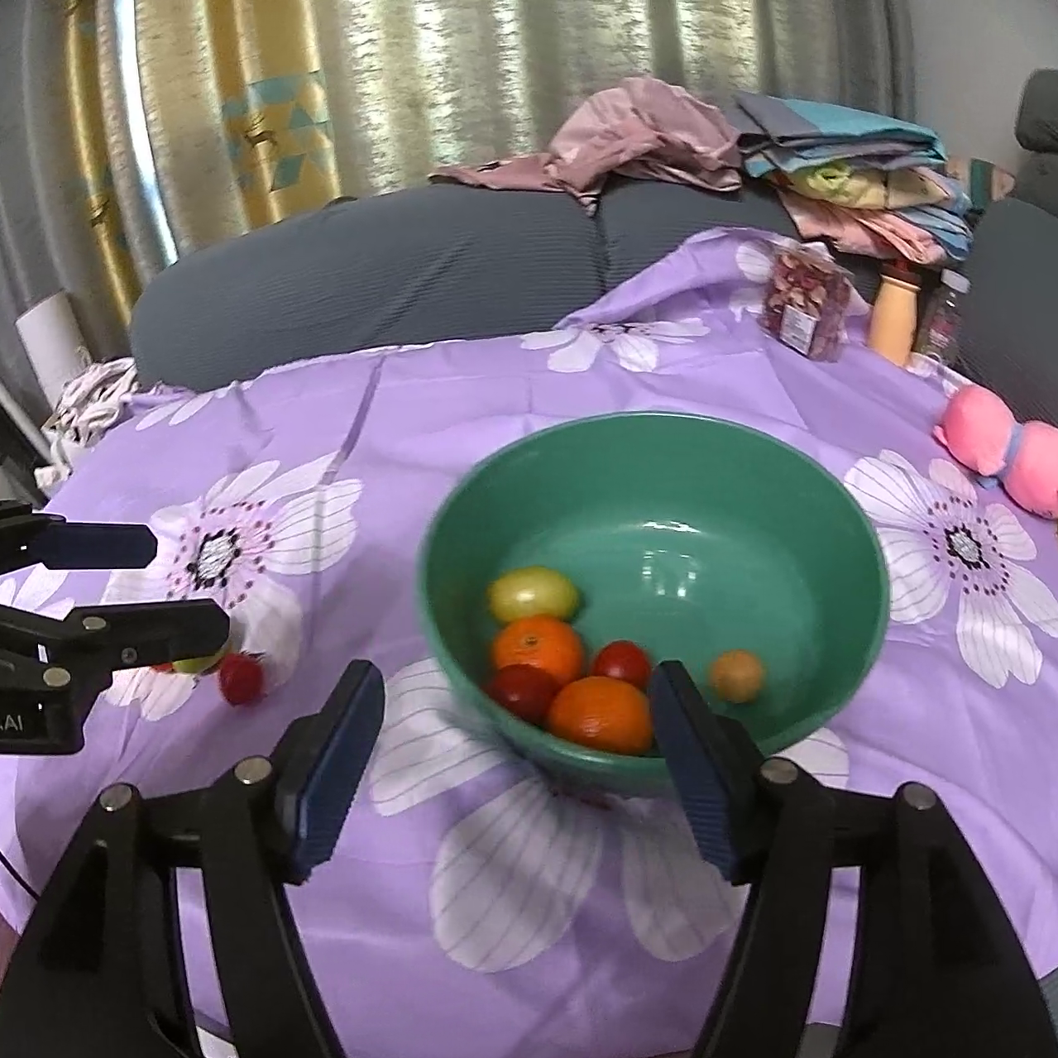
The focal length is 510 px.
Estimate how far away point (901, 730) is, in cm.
19.4
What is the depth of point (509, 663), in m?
0.222
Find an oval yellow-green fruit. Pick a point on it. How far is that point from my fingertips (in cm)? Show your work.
Where the fingertips would meet: pixel (526, 682), depth ≈ 12.9 cm
Oval yellow-green fruit: pixel (533, 594), depth ≈ 25.3 cm
Ahead = object depth − fingertip depth = 25.3 − 12.9 = 12.4 cm
Right of the fingertips ≈ 0.5 cm
Down from the fingertips ≈ -1.1 cm
Total distance = √(ahead² + right² + down²) = √(12.4² + 0.5² + (-1.1)²) = 12.5 cm
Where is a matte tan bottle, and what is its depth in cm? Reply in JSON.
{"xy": [892, 319], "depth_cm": 48.9}
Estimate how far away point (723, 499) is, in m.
0.275
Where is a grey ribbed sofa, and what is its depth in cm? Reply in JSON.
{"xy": [396, 265], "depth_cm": 58.4}
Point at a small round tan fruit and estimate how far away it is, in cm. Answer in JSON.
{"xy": [737, 675], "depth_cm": 20.9}
